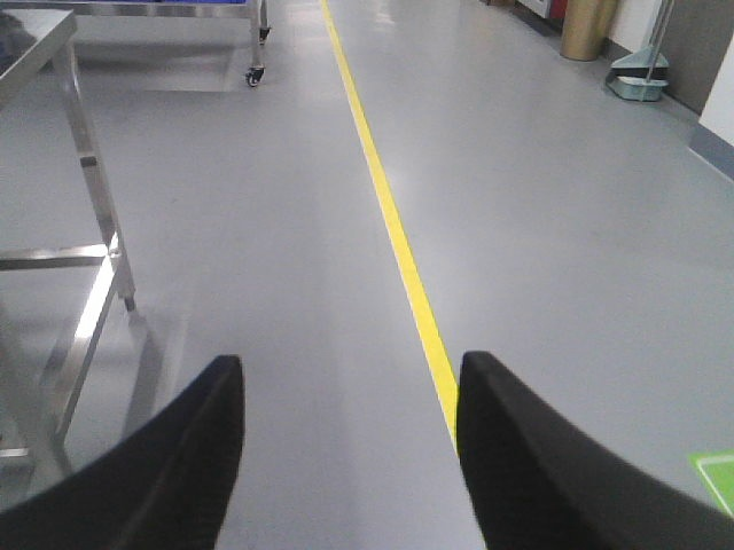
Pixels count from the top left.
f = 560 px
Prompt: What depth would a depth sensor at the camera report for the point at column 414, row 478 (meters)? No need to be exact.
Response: 1.1 meters.

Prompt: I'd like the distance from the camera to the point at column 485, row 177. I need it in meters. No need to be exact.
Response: 2.3 meters.

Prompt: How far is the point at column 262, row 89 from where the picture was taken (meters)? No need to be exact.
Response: 3.0 meters.

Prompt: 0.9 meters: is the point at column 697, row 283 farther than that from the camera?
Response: Yes.

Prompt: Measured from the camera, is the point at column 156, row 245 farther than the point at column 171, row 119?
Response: No.

